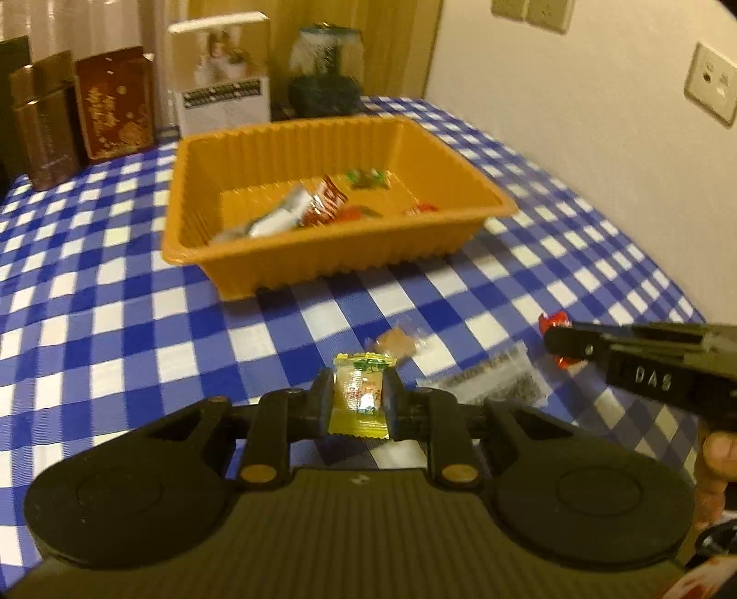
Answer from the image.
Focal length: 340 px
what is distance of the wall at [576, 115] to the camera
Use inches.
16.3 inches
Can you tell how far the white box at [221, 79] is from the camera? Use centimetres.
37.2 centimetres
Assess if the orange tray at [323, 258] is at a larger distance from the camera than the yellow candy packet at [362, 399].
yes
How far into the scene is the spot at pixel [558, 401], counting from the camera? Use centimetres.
21.2 centimetres
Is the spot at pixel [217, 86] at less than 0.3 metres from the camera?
no
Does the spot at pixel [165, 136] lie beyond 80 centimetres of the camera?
no
